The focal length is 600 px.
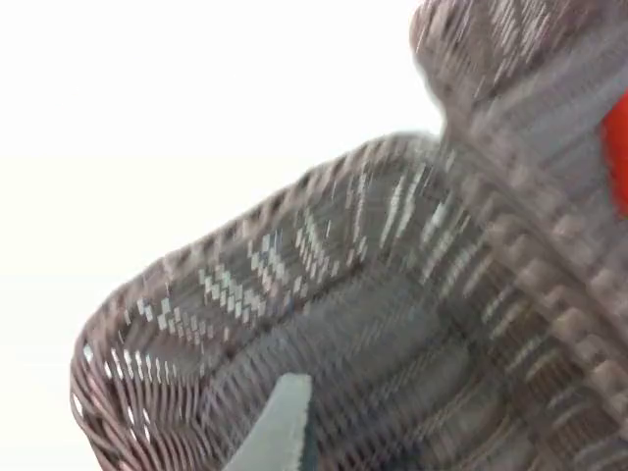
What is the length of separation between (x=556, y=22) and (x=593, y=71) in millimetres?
32

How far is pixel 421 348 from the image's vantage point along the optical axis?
284mm

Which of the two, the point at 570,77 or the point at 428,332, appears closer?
the point at 428,332

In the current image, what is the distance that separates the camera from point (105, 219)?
0.310m

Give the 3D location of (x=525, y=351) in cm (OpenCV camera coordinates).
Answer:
(9.2, 4.3, 26.0)

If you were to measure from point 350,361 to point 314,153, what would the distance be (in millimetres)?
113

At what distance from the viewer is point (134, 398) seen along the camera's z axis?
244 mm

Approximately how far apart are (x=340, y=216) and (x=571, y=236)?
0.095 metres

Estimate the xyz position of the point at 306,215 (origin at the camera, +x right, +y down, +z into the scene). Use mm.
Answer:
(-3, -16, 256)

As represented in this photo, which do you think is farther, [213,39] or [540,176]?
[213,39]

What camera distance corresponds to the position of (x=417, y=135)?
0.256 metres

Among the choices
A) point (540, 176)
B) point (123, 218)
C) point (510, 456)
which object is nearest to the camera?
point (540, 176)

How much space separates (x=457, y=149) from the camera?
0.253 m

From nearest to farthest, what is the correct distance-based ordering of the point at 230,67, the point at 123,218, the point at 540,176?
the point at 540,176 < the point at 123,218 < the point at 230,67

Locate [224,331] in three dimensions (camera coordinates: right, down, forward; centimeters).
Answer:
(-4.1, 3.7, 27.9)

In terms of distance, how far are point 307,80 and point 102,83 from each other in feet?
0.367

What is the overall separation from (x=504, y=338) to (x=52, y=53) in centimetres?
28.0

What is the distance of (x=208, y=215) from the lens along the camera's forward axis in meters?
0.311

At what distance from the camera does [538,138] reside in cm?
30.8

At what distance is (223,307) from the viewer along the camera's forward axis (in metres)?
0.270

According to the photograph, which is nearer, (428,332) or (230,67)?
(428,332)

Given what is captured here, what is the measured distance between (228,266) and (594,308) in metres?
0.148

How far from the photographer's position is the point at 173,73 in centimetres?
33.2
